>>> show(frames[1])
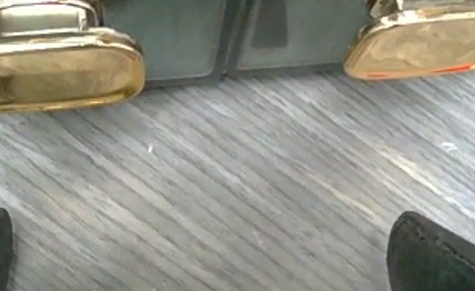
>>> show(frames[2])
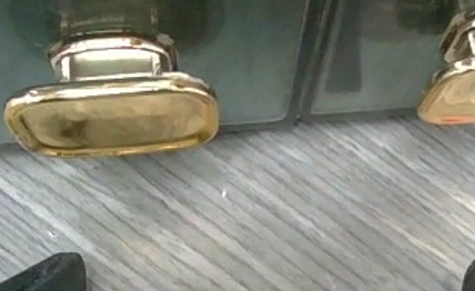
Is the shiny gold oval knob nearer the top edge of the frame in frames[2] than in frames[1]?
no
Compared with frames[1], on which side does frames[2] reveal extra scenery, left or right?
left
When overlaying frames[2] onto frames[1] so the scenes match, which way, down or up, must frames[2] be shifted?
up
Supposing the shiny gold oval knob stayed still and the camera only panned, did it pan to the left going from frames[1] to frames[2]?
yes
